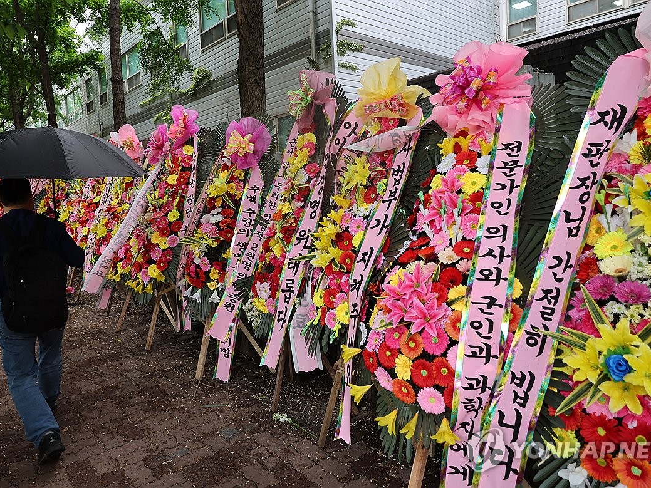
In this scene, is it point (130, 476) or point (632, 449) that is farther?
point (130, 476)

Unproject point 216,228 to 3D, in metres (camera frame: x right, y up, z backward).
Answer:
(-0.95, 0.14, -4.35)

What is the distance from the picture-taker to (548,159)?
91.0 inches

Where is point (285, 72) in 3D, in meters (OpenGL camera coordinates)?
(-0.87, 3.72, -10.85)

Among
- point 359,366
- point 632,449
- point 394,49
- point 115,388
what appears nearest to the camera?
point 632,449

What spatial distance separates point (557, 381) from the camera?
6.39 feet

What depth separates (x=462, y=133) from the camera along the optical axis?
98.2 inches

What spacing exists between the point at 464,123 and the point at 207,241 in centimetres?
259

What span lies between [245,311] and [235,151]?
1319 mm

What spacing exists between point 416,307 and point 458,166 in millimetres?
722

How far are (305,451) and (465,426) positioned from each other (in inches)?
50.4

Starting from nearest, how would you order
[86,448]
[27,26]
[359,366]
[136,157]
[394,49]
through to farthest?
[359,366]
[86,448]
[136,157]
[394,49]
[27,26]

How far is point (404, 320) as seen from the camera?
2.33m

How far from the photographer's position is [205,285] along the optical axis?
4.37 meters

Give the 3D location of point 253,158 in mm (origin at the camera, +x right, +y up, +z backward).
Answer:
(-606, 722, -4190)

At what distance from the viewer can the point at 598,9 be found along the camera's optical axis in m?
10.9

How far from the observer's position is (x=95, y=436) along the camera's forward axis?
11.1ft

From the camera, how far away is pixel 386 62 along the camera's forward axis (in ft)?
9.17

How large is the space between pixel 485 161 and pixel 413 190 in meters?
0.52

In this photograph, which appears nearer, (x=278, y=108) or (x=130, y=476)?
(x=130, y=476)

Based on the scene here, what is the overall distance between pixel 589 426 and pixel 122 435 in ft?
9.42

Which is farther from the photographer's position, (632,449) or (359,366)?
(359,366)

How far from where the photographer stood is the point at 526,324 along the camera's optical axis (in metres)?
1.97
